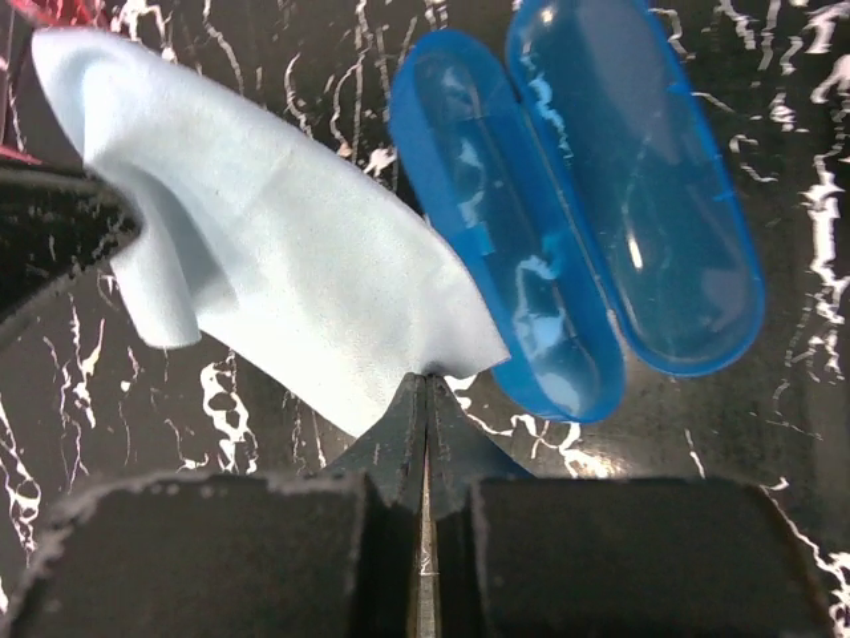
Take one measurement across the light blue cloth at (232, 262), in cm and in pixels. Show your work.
True span ≈ 6.3 cm
Edge pixels: (186, 344), (305, 135)
Span in pixels = √((305 - 186)² + (344 - 135)²) = 241 px
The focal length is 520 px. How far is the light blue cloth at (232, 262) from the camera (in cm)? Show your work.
Depth = focal length × true span / span in pixels = 520 × 6.3 / 241 = 13.6 cm
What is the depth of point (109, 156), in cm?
11.3
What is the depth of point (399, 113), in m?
0.190
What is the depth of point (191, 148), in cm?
12.0
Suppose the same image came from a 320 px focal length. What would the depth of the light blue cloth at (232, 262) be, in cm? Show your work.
Depth = focal length × true span / span in pixels = 320 × 6.3 / 241 = 8.4 cm
